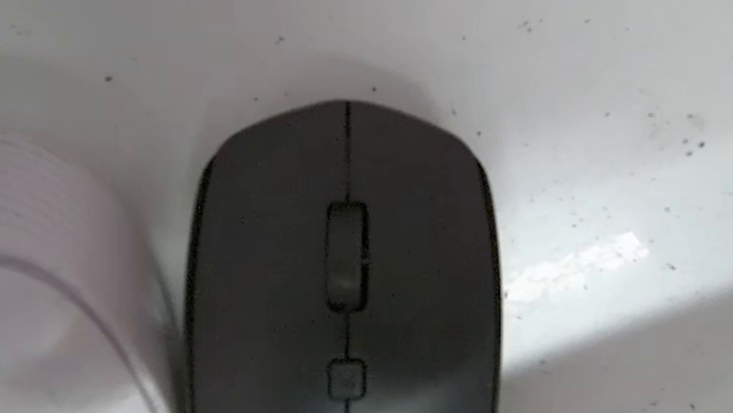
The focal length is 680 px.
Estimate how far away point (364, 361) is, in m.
0.117
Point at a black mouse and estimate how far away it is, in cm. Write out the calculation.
Pixel: (344, 297)
Edge pixels: (188, 348), (499, 348)
Span in pixels = 499 - 188 = 311 px
Actual span ≈ 5.5 cm
Distance from the camera = focal length × actual span / span in pixels = 680 × 5.5 / 311 = 12.0 cm
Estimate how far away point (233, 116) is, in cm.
12.5
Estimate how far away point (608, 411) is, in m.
0.157
